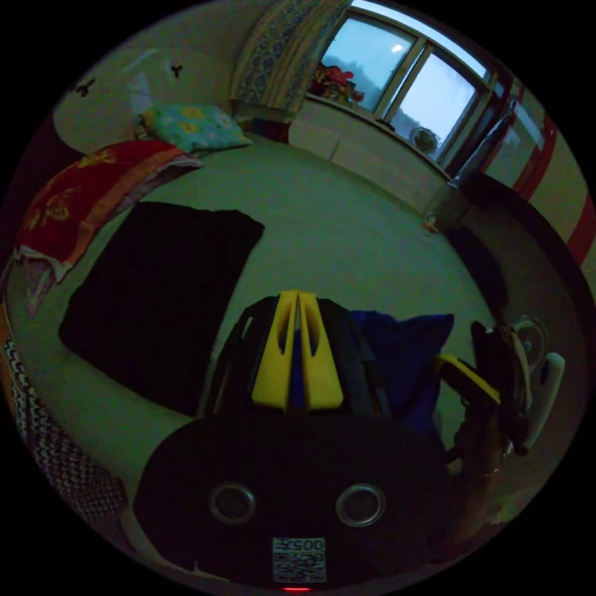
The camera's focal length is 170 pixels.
Prompt: distance from camera to point <229, 168>?
Response: 0.704 m

Prompt: distance from camera to point <206, 185>?
Response: 0.555 m

Prompt: distance from camera to point <326, 147>?
Response: 1.478 m

Prompt: distance from camera to point <382, 186>?
Response: 1.747 m

Prompt: distance from camera to point <304, 287>?
Response: 0.429 m

Prompt: distance from camera to point <375, 210>?
Response: 1.012 m

Prompt: Tell me how far it is between point <326, 147> and point <351, 201>.
Response: 1.251 m

